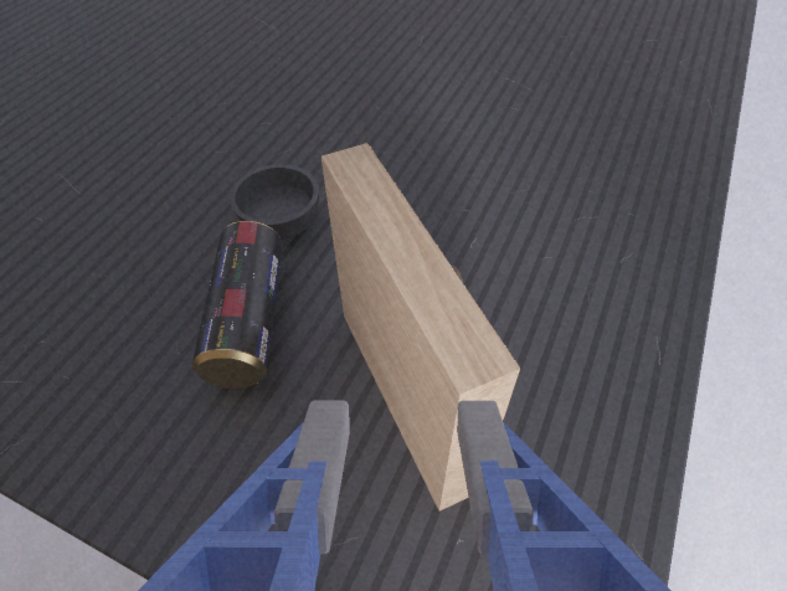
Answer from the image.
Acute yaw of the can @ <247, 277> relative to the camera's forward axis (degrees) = 1 deg
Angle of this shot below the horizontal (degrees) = 52 deg
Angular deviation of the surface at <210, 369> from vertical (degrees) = 0 deg
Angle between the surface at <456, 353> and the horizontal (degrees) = 0 deg
